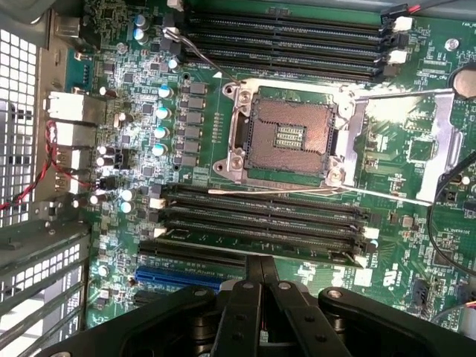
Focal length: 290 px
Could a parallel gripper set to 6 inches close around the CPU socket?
Yes
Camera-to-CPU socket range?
8.2 inches, roughly.
